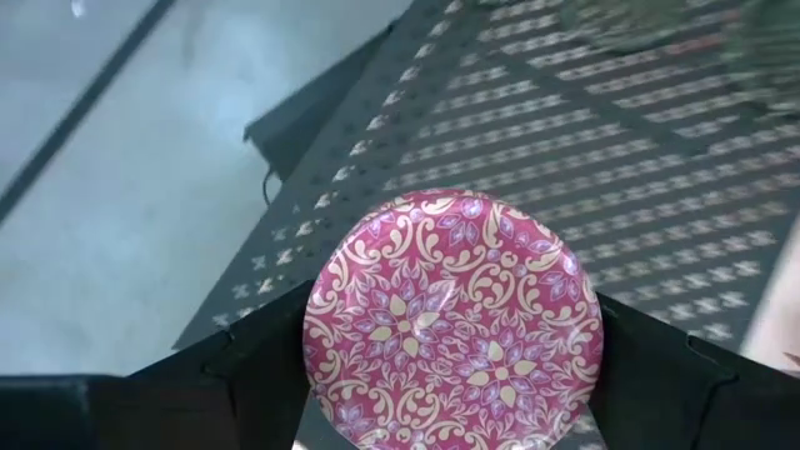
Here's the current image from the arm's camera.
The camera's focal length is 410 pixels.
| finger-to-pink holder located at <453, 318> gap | 1 inch |
